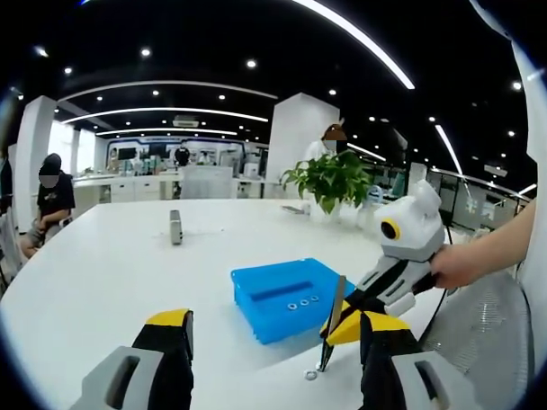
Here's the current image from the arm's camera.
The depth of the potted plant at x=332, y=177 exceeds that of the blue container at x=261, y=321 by 51.3 cm.
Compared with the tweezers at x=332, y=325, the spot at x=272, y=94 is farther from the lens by 326.2 cm.
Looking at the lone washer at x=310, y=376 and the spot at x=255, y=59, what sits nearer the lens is the lone washer at x=310, y=376.
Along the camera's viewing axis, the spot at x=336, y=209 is 77.9 cm out.
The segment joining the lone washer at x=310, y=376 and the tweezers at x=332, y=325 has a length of 7.6 cm.
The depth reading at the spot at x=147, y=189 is 210.5 cm.
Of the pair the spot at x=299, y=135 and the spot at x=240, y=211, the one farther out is the spot at x=299, y=135.
